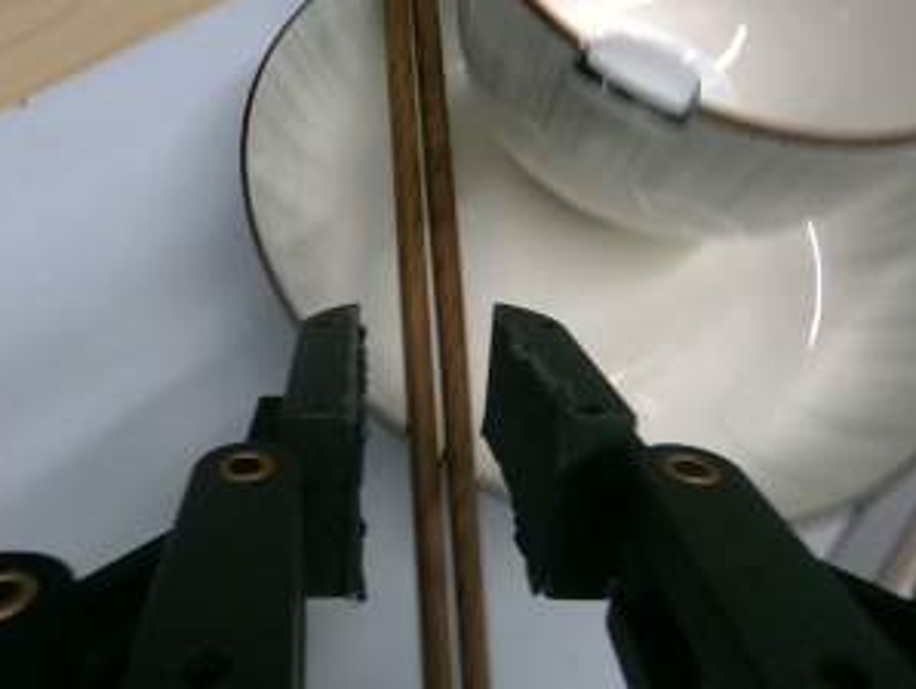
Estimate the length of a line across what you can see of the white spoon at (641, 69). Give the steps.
Physical span ≈ 1.5 cm
Endpoints: (594, 46), (695, 97)
Span in pixels = √((695 − 594)² + (97 − 46)²) = 113 px
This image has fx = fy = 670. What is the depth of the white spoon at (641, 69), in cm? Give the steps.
Depth = focal length × physical span ÷ span in pixels = 670 × 1.5 ÷ 113 = 8.9 cm
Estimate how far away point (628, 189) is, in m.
0.14
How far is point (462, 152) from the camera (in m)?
0.19
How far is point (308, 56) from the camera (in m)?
0.18
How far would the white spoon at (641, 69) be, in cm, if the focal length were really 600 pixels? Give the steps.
Depth = focal length × physical span ÷ span in pixels = 600 × 1.5 ÷ 113 = 8.0 cm
